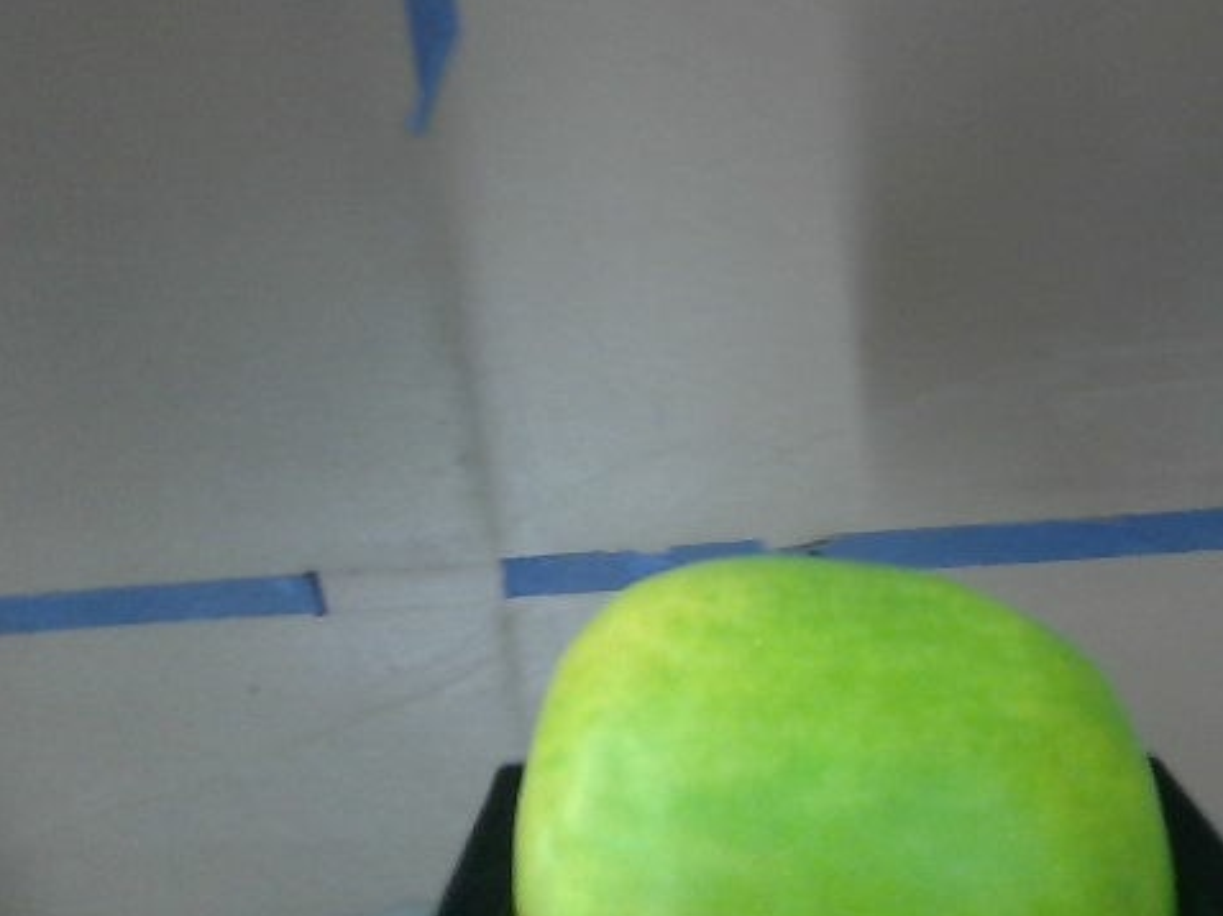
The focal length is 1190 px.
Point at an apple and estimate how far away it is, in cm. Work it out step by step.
Position in the image: (820, 779)
Opposite edges: (525, 776), (1150, 776)
Size in pixels = 1150 - 525 = 625 px
True size ~ 7.8 cm
Distance from the camera = focal length * true size / size in pixels = 1190 * 7.8 / 625 = 14.9 cm
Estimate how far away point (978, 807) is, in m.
0.141
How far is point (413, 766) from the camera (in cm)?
30.8
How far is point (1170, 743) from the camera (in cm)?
28.9
